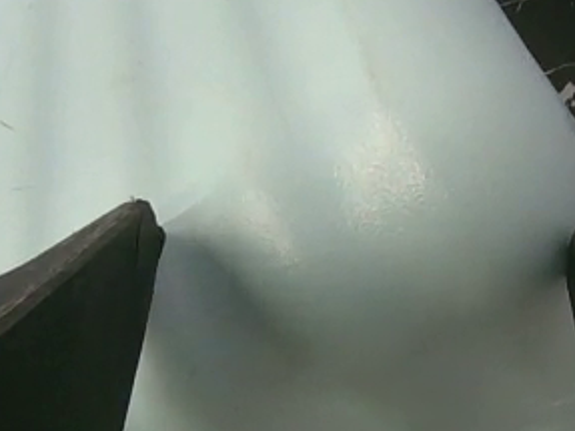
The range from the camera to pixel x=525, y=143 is 0.146 metres.
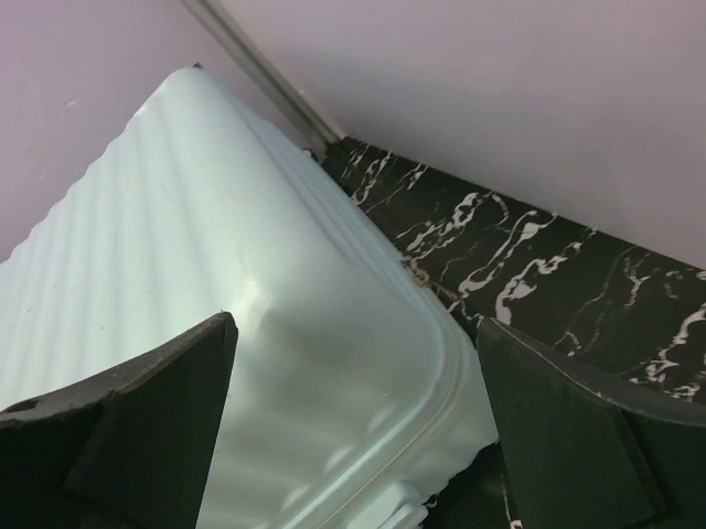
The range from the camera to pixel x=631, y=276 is 0.334 metres.
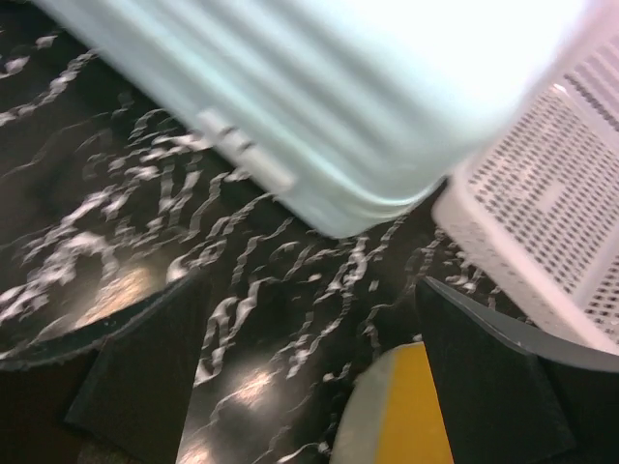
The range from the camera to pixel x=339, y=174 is 0.225 metres.
